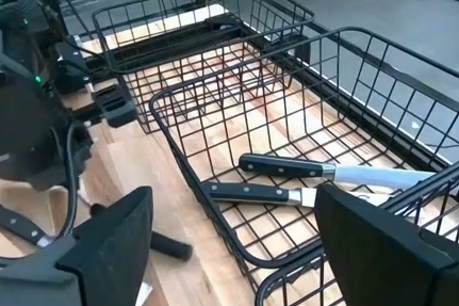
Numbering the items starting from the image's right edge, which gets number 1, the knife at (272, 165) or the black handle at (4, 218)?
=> The knife.
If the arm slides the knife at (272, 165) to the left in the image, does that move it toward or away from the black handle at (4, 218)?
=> Toward.
